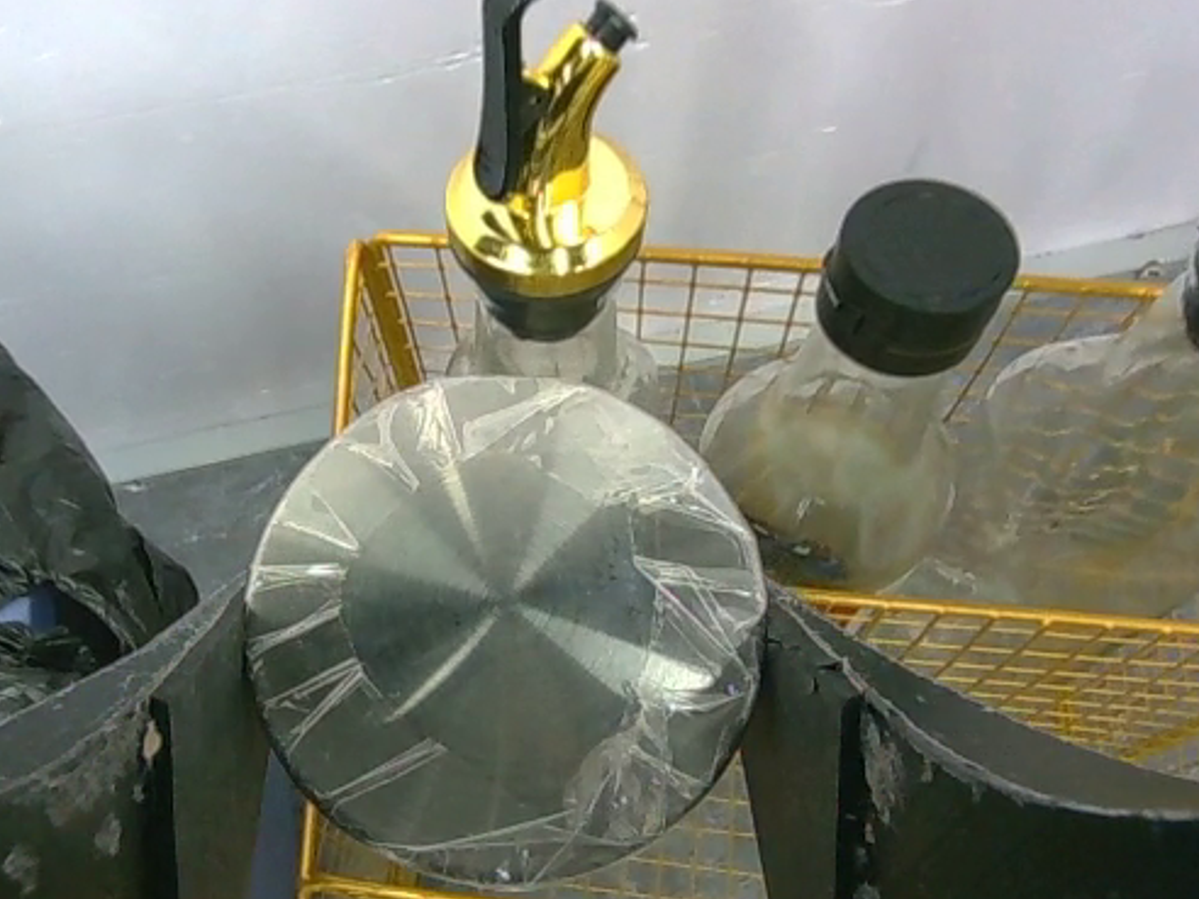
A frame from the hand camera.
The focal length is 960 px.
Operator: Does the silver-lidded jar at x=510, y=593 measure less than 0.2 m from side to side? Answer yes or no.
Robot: Yes.
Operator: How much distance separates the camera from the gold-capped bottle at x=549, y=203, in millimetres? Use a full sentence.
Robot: Seen from the camera, the gold-capped bottle at x=549, y=203 lies at a depth of 156 mm.
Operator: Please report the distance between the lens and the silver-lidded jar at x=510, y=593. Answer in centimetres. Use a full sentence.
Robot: Seen from the camera, the silver-lidded jar at x=510, y=593 lies at a depth of 12.2 cm.
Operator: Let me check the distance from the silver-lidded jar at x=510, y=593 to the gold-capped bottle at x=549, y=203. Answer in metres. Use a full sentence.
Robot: The segment joining the silver-lidded jar at x=510, y=593 and the gold-capped bottle at x=549, y=203 has a length of 0.069 m.
